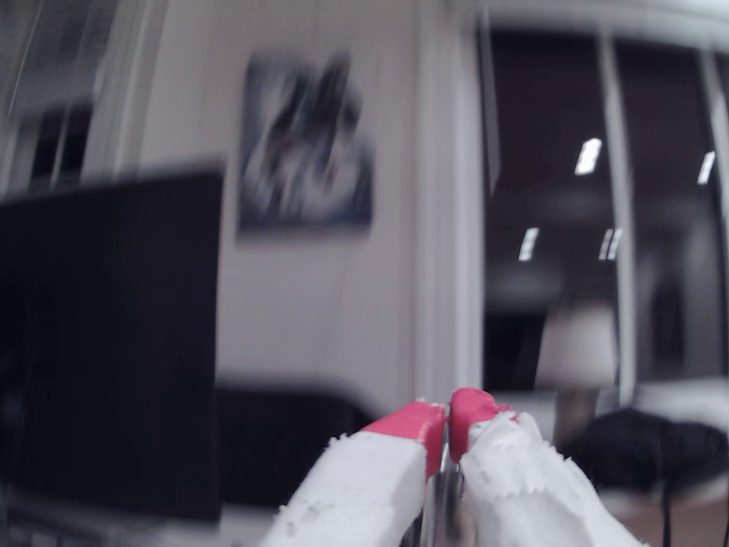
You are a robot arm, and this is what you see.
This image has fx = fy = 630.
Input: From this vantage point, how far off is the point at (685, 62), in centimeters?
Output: Estimated at 118.0cm.
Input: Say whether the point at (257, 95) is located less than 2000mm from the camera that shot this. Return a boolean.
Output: True
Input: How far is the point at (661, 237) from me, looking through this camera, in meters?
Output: That's 1.160m.
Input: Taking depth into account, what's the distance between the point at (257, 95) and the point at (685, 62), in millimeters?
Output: It comes to 942mm.
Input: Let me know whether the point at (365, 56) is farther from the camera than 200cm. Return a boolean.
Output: False
